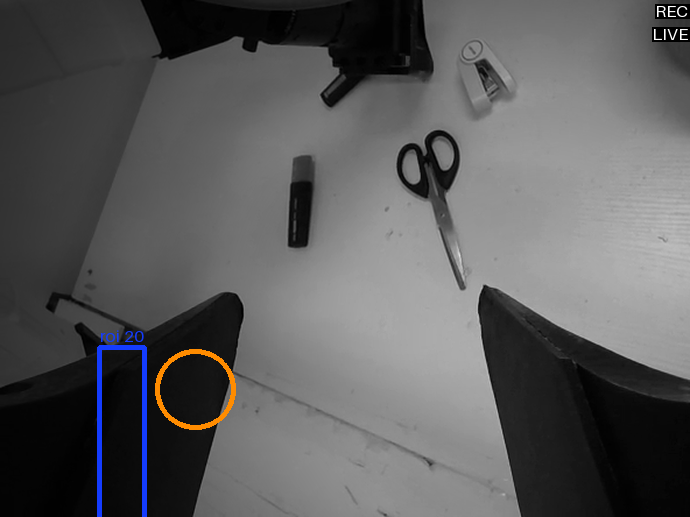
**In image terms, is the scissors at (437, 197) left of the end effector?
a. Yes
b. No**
b.

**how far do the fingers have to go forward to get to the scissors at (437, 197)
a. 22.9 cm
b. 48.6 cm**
a.

